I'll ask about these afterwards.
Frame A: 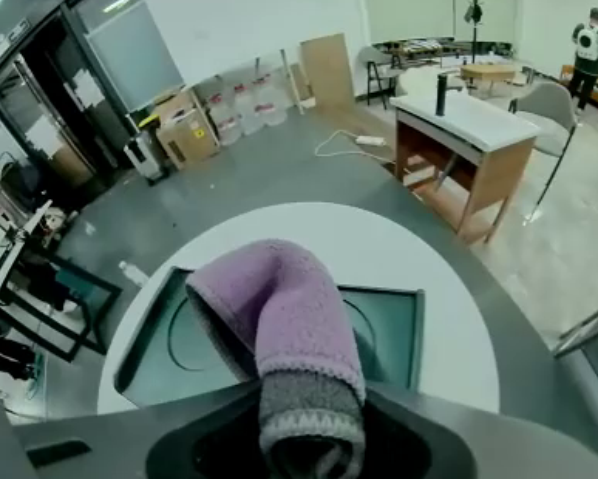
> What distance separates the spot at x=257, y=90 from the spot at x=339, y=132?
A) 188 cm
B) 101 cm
B) 101 cm
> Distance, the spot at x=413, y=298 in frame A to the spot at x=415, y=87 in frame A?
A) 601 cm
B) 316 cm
B) 316 cm
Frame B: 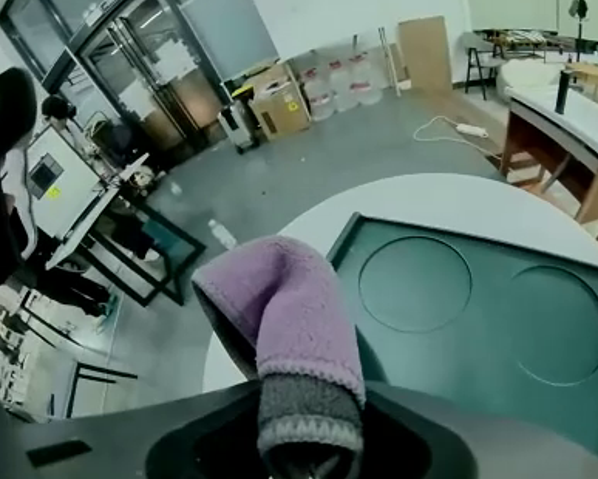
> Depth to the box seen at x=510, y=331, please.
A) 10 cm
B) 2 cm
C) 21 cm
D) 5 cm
A) 10 cm
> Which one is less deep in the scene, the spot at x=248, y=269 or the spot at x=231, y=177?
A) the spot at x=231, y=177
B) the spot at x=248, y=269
B) the spot at x=248, y=269
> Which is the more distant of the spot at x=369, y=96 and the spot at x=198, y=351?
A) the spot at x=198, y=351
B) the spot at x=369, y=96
B) the spot at x=369, y=96
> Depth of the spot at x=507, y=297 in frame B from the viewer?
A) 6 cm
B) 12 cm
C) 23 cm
B) 12 cm
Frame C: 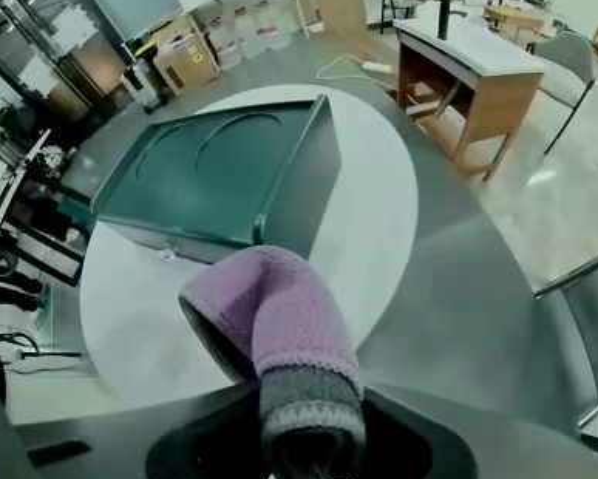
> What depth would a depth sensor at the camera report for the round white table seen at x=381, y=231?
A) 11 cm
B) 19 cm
B) 19 cm
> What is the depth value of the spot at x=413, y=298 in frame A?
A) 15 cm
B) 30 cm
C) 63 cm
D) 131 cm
A) 15 cm
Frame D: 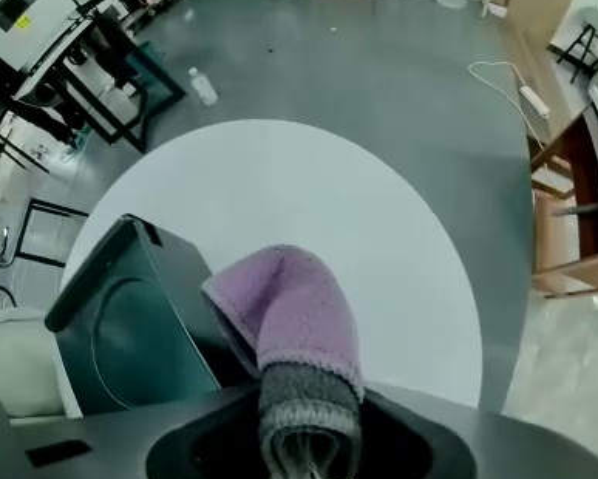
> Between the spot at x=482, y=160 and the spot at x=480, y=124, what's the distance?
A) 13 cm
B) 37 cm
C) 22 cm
C) 22 cm
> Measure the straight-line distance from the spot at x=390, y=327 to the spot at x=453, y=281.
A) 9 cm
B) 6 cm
B) 6 cm
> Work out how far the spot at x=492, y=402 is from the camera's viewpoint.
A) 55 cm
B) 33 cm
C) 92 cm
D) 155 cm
A) 55 cm
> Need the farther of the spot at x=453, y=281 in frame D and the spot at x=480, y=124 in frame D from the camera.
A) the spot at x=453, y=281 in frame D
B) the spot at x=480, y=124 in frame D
B) the spot at x=480, y=124 in frame D
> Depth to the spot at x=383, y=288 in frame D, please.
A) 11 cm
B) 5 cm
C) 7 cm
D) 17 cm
D) 17 cm
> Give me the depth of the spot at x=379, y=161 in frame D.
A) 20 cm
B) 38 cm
A) 20 cm
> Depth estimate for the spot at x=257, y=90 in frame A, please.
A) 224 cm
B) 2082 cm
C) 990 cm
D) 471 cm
A) 224 cm
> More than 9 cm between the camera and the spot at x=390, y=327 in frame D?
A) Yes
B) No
A) Yes
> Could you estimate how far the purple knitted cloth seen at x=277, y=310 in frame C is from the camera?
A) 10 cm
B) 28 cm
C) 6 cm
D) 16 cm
A) 10 cm
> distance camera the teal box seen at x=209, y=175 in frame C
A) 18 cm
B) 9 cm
A) 18 cm
